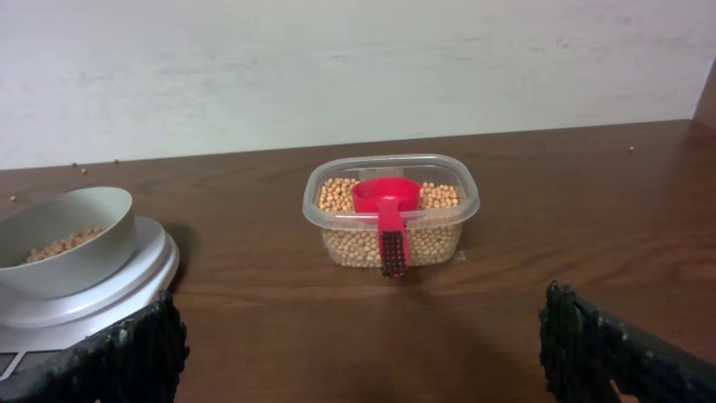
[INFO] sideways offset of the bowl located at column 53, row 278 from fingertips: 229 mm left.
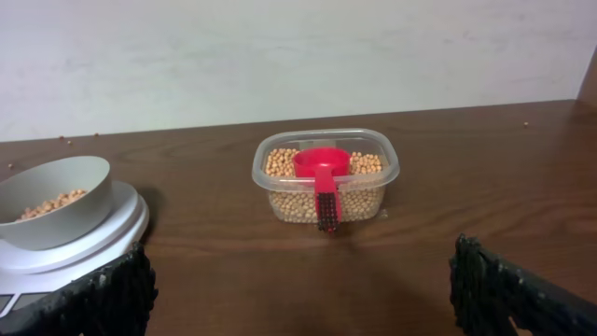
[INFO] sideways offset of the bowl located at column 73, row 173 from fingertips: 265 mm left.
